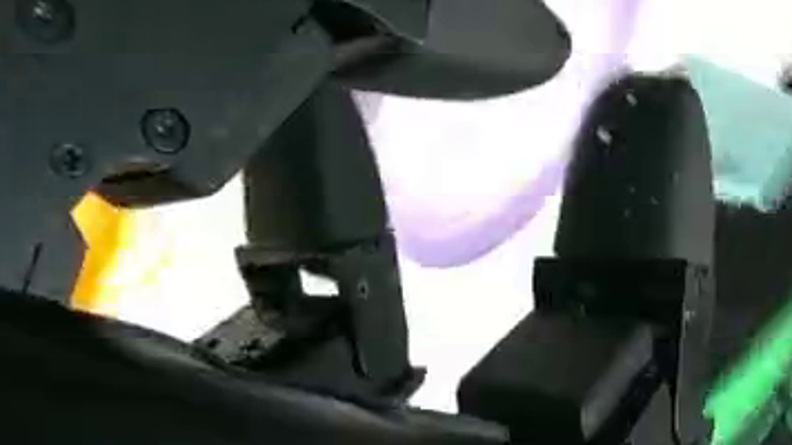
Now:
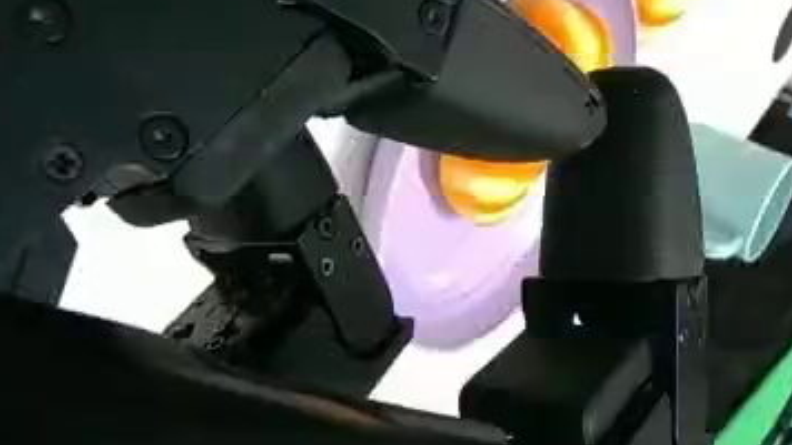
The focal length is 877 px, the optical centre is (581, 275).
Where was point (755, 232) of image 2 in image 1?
[768, 180]
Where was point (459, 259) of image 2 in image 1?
[456, 169]
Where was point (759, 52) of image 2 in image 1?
[787, 1]
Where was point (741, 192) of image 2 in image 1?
[756, 135]
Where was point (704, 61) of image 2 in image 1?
out of view
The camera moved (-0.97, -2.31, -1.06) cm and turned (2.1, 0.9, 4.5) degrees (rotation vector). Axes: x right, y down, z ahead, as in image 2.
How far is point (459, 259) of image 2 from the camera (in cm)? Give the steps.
Same point in image 1: (456, 169)
Lens distortion: small
Corrected for the turn = (456, 169) rotated by (-2.1, -0.9, -4.5) degrees = (436, 212)
Disparity in y = 212 - 259 = -47 px
Pixels from centre = 212 - 275 = -63 px
Depth = (focal length × move down - pixels from centre × move ahead) / disparity = (877 × (-2.31) - (-63) × (-1.06)) / (-47) = (-2025.87 - 66.78) / (-47) = -2092.65 / (-47) = 44.5 cm
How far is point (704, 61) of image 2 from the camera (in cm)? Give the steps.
Same point in image 1: out of view, so can't triangulate
Estimated depth ≈ 62.9 cm
